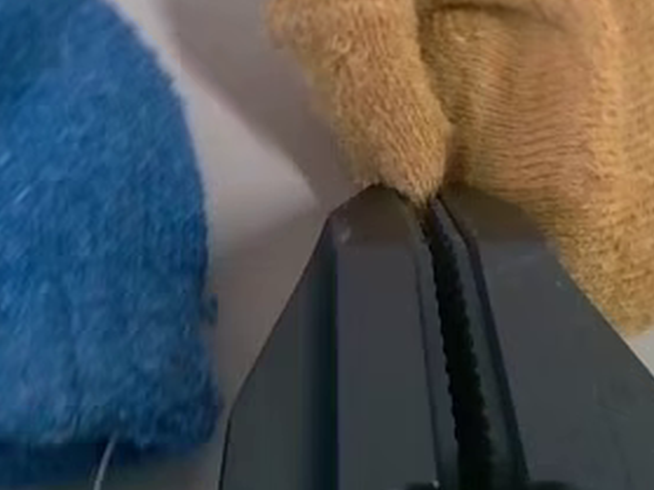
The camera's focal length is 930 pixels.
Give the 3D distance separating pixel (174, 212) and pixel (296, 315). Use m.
0.022
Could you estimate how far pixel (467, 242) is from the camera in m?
0.081
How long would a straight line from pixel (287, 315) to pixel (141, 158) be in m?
0.025
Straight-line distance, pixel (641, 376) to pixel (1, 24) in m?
0.063
